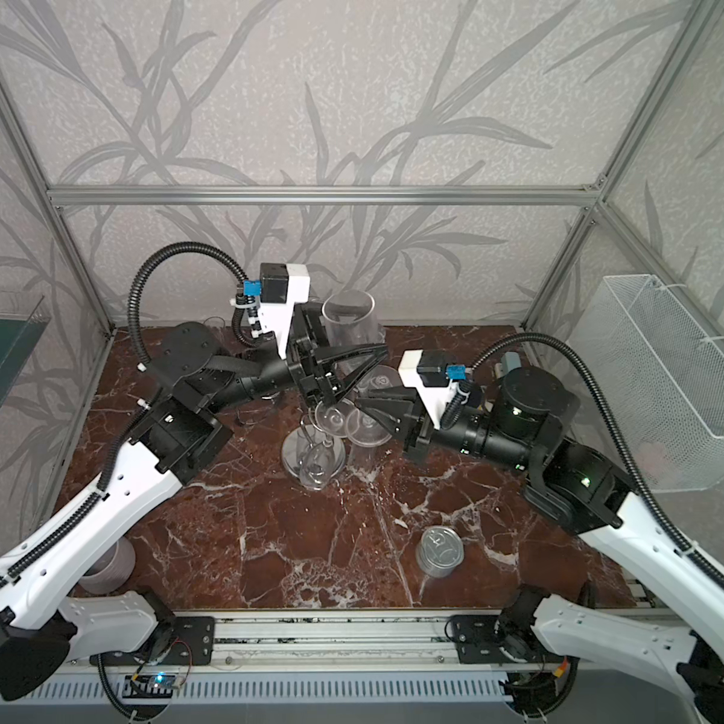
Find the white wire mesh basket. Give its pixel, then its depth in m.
(697, 419), 0.616 m
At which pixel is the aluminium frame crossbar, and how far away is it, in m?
(57, 195), 0.959 m
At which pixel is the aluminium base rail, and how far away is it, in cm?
(316, 660), 74.2 cm
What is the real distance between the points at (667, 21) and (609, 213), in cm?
32.4
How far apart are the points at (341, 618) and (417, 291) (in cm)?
81.0
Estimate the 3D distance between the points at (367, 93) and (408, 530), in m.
0.846
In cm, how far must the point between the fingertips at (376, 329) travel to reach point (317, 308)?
7.0
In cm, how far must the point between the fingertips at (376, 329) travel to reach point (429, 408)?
10.5
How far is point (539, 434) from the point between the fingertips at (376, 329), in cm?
19.4
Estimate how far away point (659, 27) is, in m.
0.756
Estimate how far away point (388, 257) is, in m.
1.121
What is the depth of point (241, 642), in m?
0.765
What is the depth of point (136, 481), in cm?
43.7
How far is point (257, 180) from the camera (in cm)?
96.1
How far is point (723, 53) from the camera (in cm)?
71.6
